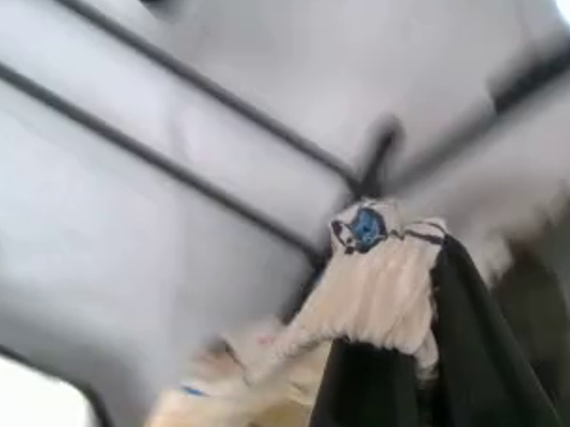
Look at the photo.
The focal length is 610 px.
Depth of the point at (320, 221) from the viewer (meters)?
The depth is 0.964 meters.
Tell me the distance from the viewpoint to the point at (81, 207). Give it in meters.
I'd estimate 0.866 meters.
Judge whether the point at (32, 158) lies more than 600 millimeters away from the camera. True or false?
True.
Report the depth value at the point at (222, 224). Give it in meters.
Around 0.914 meters.
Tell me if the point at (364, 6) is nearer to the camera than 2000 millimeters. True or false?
True.
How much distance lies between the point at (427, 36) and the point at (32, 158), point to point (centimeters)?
67.8 centimeters
